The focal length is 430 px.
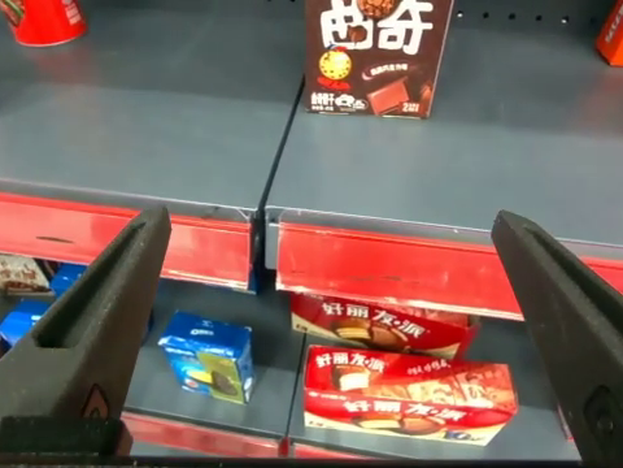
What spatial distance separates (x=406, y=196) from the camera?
24.0 centimetres

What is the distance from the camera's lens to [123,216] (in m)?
0.243

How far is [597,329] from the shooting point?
0.264 ft

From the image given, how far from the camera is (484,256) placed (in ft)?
0.724

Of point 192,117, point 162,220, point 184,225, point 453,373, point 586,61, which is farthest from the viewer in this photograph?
point 453,373

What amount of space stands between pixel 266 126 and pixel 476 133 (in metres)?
0.142

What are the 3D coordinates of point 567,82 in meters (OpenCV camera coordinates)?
(0.206, -0.122, 0.343)

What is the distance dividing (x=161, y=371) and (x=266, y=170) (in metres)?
0.474

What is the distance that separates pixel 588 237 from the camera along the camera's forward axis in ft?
0.726

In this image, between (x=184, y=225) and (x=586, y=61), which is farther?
(x=586, y=61)

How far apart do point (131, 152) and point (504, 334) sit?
23.36 inches

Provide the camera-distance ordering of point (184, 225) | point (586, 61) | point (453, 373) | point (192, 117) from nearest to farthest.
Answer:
point (184, 225) → point (192, 117) → point (586, 61) → point (453, 373)

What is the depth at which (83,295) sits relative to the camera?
0.086m

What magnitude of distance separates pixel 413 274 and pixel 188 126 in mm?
183

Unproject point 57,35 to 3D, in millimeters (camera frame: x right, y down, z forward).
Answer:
(-244, -191, 402)

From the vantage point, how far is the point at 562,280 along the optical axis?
0.307ft

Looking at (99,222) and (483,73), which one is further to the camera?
(483,73)

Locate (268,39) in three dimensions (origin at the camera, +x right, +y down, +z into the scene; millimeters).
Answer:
(-42, -186, 405)

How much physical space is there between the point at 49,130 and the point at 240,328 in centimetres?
30.9

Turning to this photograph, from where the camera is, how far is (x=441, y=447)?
21.37 inches

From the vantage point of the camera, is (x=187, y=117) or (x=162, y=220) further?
(x=187, y=117)

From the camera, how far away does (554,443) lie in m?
0.556

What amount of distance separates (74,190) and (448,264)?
21.8cm
